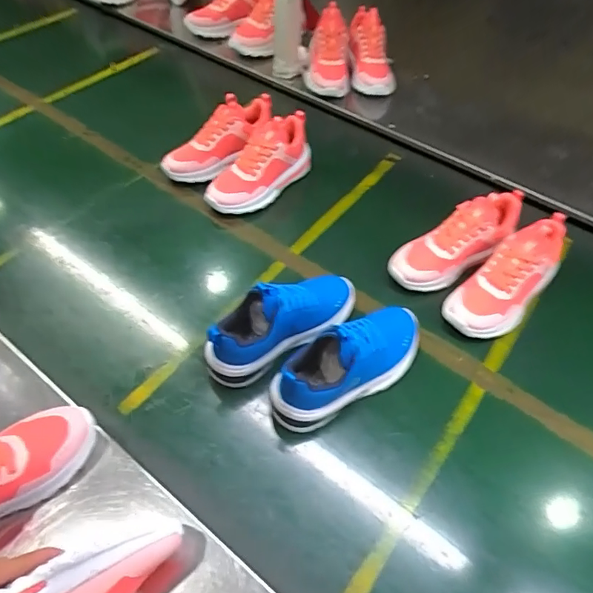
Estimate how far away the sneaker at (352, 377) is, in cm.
59.8
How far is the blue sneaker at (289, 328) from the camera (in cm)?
62.3
